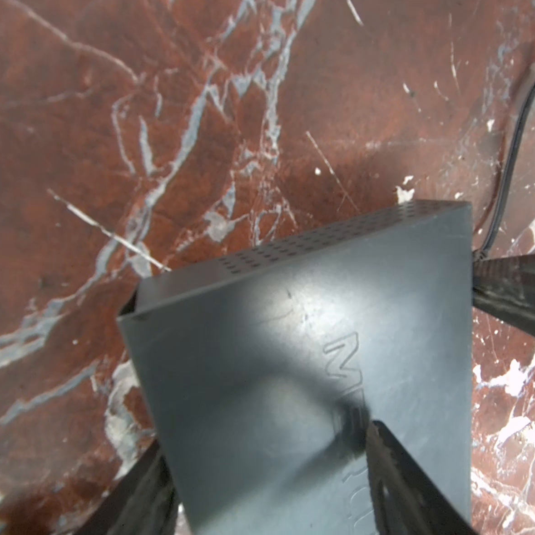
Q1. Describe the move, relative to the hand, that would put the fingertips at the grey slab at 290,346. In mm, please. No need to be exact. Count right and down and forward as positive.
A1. (4, -36, -1)

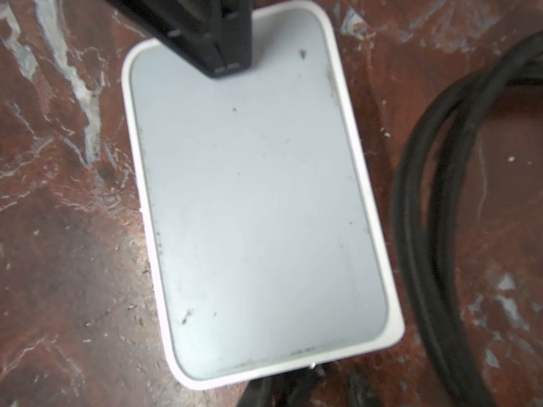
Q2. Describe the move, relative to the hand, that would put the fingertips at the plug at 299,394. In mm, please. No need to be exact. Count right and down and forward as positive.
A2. (-1, 7, -2)

